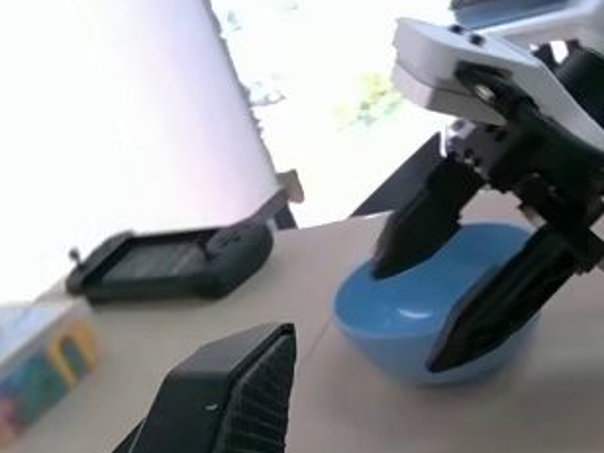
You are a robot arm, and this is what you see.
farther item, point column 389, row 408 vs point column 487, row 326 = Point column 389, row 408.
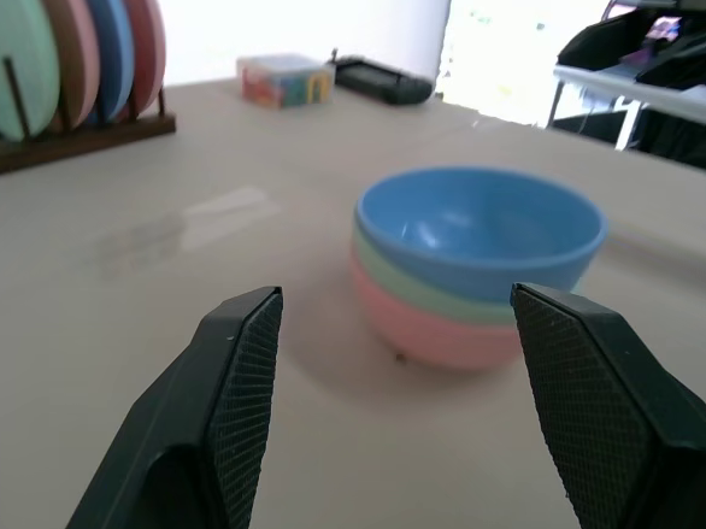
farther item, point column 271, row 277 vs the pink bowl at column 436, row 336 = Point column 271, row 277.
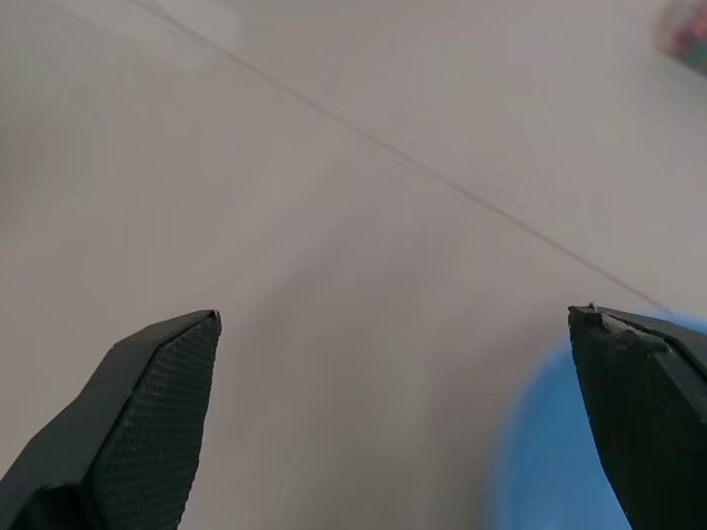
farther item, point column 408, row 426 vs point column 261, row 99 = Point column 261, row 99.
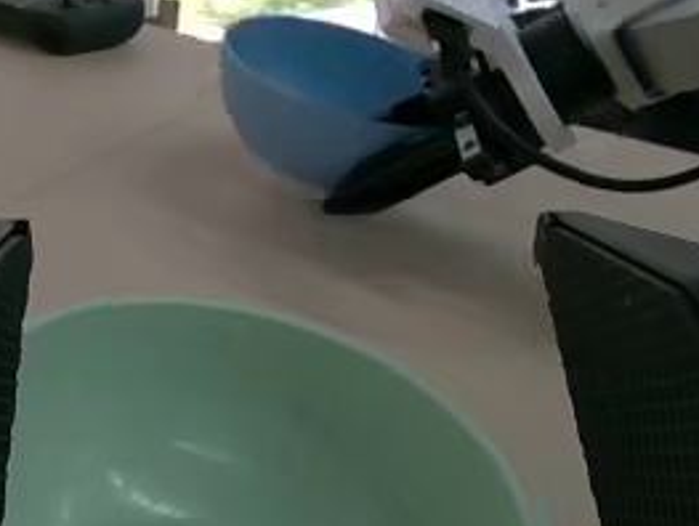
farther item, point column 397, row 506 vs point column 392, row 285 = Point column 392, row 285.
